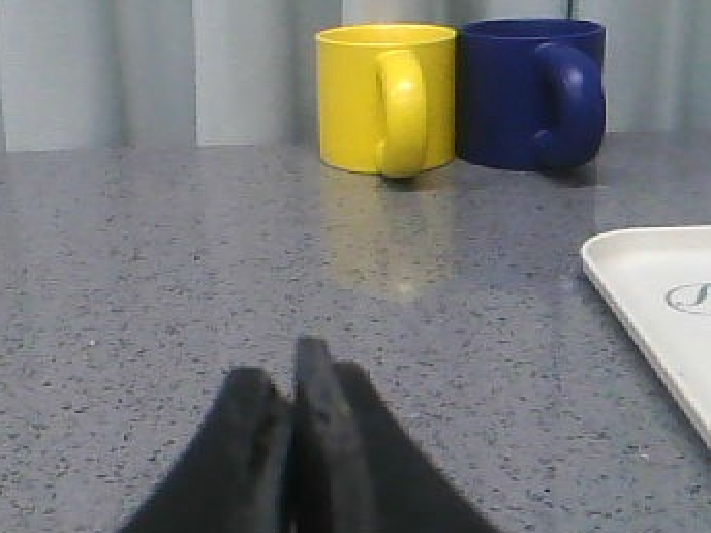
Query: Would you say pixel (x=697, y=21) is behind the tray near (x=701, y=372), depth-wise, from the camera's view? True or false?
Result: true
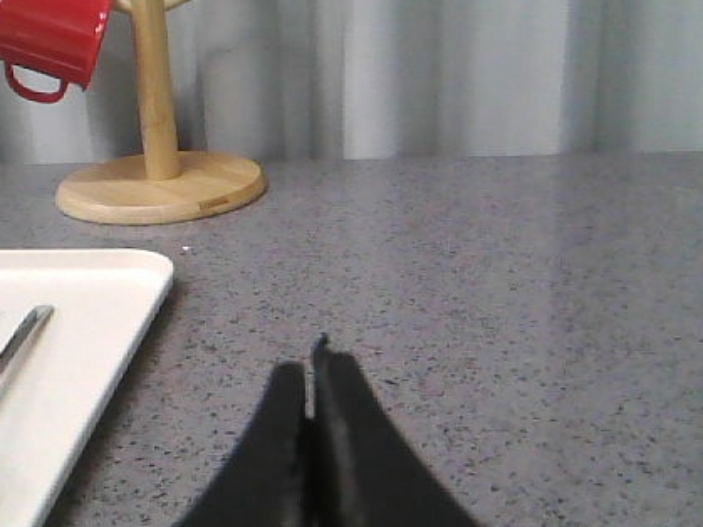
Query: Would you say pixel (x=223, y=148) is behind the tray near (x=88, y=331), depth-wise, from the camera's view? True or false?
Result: true
